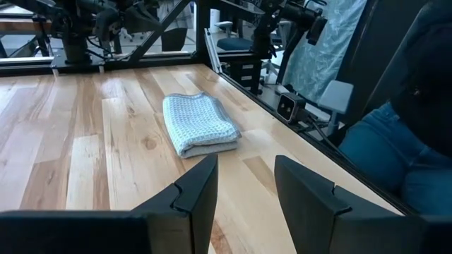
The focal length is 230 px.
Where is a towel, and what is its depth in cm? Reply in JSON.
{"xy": [203, 130], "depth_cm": 36.7}
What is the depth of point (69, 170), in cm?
31.4
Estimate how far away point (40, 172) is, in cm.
30.7
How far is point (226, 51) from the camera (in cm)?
90.1
